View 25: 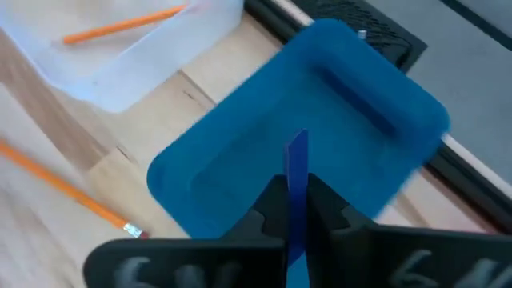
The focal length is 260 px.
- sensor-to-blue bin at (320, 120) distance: 9.7 in
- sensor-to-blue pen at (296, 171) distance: 3.8 in
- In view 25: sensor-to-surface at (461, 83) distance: 38.8 in
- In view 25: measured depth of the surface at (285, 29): 10.2 in
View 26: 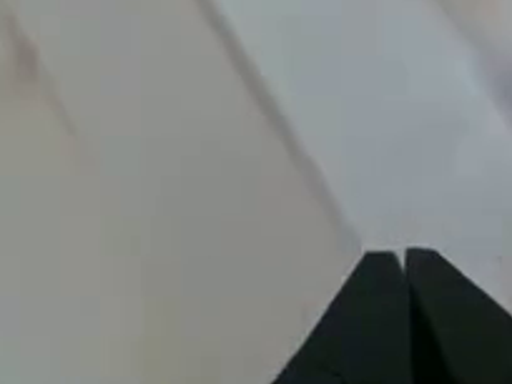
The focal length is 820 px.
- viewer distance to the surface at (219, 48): 7.7 in
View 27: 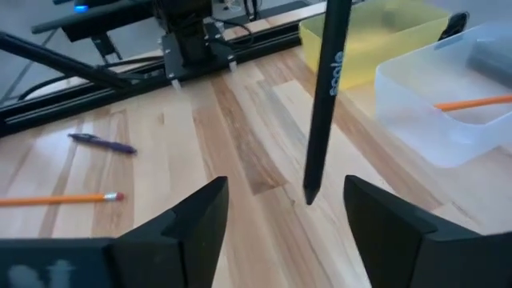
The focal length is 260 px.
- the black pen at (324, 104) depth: 4.5 in
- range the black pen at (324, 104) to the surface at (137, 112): 15.3 in
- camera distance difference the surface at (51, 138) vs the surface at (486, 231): 7.6 in
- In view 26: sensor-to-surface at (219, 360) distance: 7.4 in
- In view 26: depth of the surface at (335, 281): 7.3 in
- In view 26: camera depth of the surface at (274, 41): 7.6 in
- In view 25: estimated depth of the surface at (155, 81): 9.5 in
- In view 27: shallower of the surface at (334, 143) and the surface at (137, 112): the surface at (334, 143)
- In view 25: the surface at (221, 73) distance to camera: 10.1 in
